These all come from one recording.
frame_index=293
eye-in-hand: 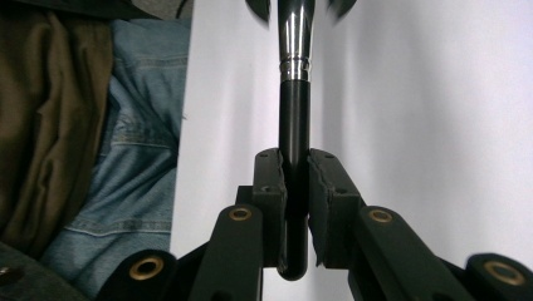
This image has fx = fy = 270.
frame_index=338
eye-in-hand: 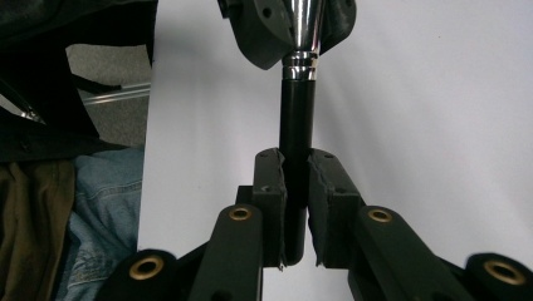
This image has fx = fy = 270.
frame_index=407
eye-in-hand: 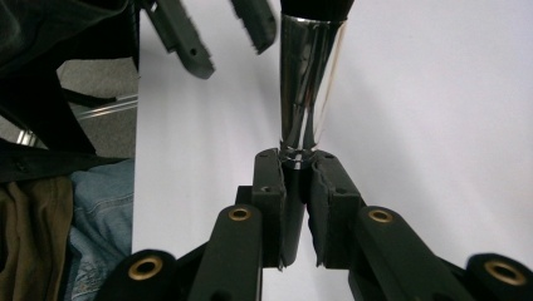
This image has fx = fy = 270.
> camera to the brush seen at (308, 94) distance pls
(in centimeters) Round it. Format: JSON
{"answer_cm": 8}
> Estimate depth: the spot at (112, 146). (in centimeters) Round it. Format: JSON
{"answer_cm": 107}
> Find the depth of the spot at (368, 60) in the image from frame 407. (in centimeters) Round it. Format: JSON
{"answer_cm": 28}
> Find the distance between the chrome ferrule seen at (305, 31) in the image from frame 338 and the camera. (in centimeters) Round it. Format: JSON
{"answer_cm": 8}
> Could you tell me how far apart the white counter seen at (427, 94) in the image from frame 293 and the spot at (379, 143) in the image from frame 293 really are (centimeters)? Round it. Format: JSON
{"answer_cm": 5}
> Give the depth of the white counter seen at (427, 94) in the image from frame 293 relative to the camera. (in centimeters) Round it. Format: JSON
{"answer_cm": 18}
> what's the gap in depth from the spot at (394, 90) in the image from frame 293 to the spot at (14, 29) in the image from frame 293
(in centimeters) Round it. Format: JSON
{"answer_cm": 6}
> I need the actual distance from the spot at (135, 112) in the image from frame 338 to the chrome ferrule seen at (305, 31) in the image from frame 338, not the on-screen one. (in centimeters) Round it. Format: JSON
{"answer_cm": 117}
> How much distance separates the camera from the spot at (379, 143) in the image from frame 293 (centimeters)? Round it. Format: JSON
{"answer_cm": 17}
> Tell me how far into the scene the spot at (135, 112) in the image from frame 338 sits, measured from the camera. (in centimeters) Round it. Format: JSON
{"answer_cm": 111}
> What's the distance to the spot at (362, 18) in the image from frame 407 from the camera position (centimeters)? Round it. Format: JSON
{"answer_cm": 32}
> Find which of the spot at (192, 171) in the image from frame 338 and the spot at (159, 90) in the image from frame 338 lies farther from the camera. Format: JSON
{"answer": "spot at (159, 90) in the image from frame 338"}
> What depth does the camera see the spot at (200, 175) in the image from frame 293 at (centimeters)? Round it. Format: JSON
{"answer_cm": 17}
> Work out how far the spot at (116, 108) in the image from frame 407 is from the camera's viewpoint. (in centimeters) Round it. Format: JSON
{"answer_cm": 118}
